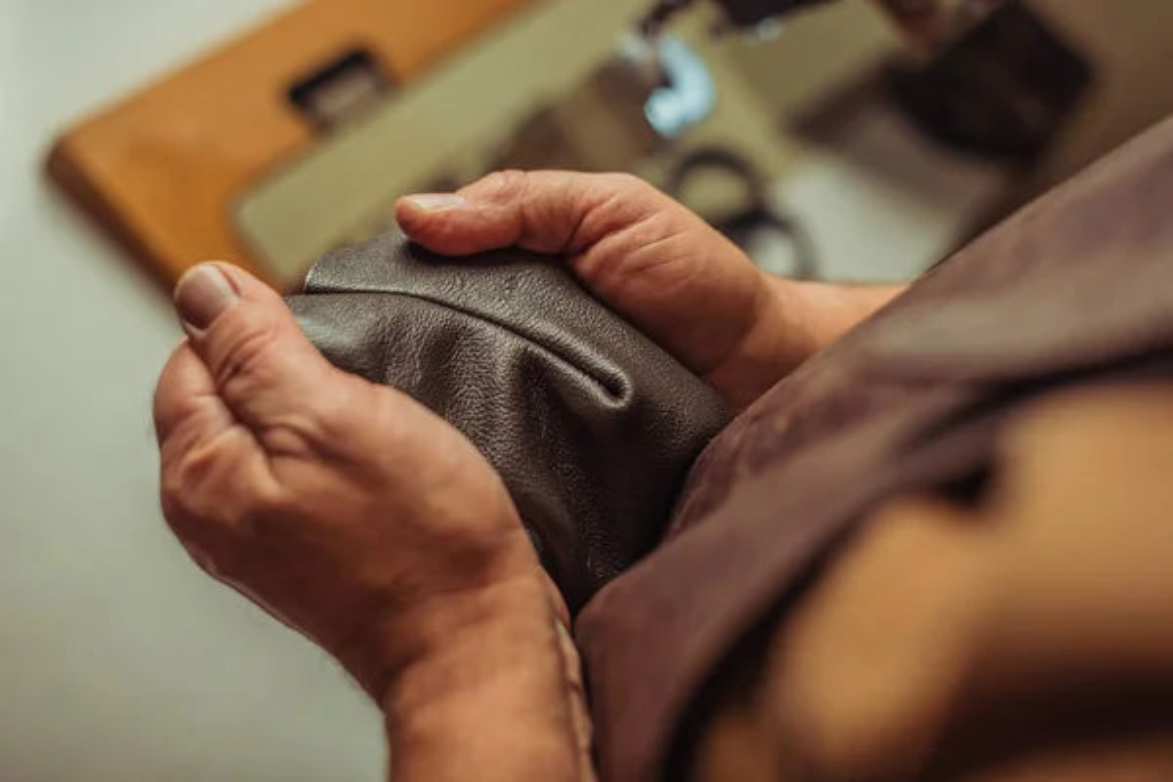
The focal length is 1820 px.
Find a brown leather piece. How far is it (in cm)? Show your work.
Location: (526, 390)
Edges: (335, 253), (675, 499)
Size in pixels = sqrt((675 - 335)**2 + (499 - 253)**2) = 420 px
Real size ~ 13.5 cm
Depth = focal length * real size / size in pixels = 1820 * 13.5 / 420 = 58.5 cm
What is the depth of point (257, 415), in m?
0.536
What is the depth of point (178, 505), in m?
0.544
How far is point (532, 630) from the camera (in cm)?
52.7
